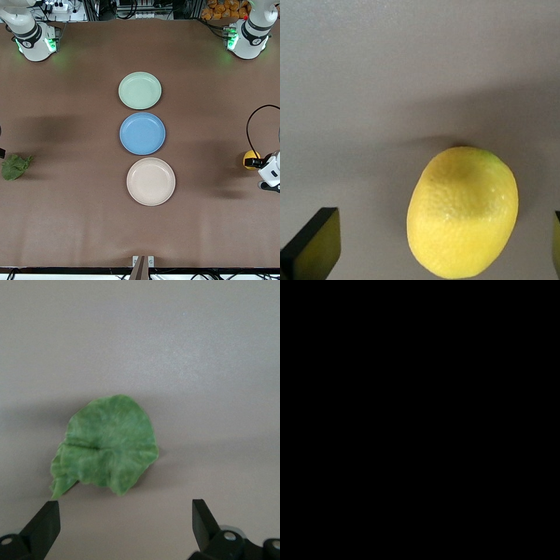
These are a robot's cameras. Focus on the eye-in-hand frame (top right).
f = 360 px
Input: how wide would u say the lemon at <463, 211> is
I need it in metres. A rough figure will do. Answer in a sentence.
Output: From the image, the width of the lemon at <463, 211> is estimated at 0.06 m.
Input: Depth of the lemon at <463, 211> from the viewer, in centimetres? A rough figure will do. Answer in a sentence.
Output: Relative to the camera, the lemon at <463, 211> sits at a depth of 19 cm.
